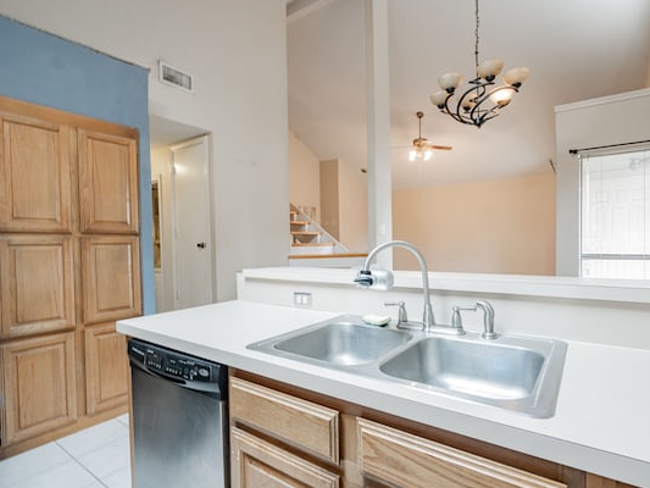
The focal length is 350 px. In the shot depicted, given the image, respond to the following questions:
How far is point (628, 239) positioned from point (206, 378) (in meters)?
3.89

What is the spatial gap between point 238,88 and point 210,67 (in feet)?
1.15

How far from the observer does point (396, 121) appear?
5921 millimetres

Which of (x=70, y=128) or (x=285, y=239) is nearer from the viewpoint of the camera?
(x=70, y=128)

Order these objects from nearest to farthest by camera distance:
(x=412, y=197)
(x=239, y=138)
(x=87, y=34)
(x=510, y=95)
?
(x=87, y=34) → (x=510, y=95) → (x=239, y=138) → (x=412, y=197)

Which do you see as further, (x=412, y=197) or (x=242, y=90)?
(x=412, y=197)

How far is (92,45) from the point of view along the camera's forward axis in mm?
2643

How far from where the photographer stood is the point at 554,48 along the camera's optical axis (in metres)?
4.12

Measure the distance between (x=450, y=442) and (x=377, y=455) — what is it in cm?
18

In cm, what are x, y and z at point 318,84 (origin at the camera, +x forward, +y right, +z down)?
(584, -8, -264)

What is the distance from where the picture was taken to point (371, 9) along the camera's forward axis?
403 centimetres

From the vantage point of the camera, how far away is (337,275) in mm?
1591

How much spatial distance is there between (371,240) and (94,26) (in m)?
3.10

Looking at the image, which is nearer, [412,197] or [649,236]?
[649,236]

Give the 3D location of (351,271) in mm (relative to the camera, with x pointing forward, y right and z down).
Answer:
(1666, 134, 132)

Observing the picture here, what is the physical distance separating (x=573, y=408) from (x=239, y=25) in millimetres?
4314

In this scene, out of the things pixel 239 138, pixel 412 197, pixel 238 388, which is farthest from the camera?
pixel 412 197

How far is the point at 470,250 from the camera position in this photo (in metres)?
7.42

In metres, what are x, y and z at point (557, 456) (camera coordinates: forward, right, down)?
(0.55, 0.39, 0.36)

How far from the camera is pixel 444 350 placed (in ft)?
3.75

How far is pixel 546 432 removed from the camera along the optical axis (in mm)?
567

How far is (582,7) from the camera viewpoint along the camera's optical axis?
3.64 meters

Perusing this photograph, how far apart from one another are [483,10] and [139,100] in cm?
385
